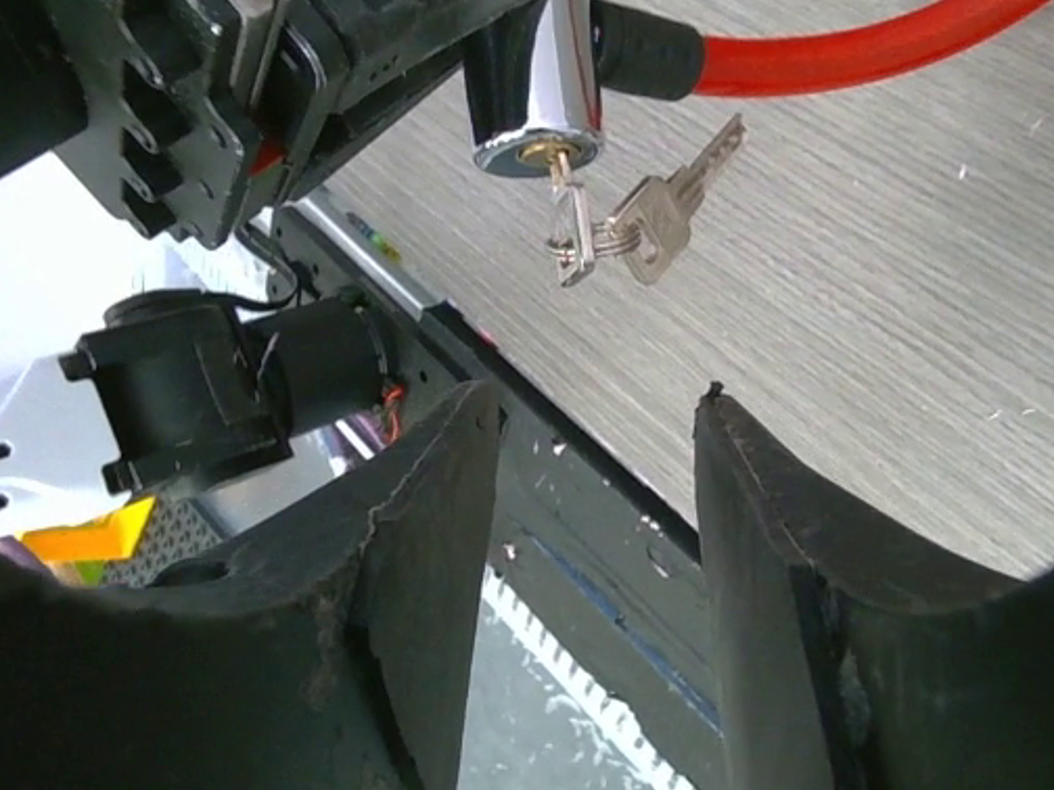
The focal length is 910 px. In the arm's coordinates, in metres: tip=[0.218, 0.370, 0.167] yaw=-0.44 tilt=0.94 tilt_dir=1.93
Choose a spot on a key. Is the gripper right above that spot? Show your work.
Key: at (657, 207)
Going straight down, the gripper lands at: (973, 253)
Error right in the image: about -0.008 m
Error up in the image: about 0.027 m
Image right, in the arm's axes = (cos(yaw), sin(yaw)) = (cos(-0.44), sin(-0.44)) = (0.905, -0.426)
Image up, in the arm's axes = (-sin(yaw), cos(yaw)) = (0.426, 0.905)
Move = error right * image right + error up * image up = -0.008 * (0.905, -0.426) + 0.027 * (0.426, 0.905) = (0.004, 0.028) m
Goal = tip + move = (0.218, 0.370) + (0.004, 0.028) = (0.222, 0.398) m
Distance to move = sqrt(0.004^2 + 0.028^2) = 0.028 m
Lined up (within 0.02 m)? 0.028 >= 0.02, so no
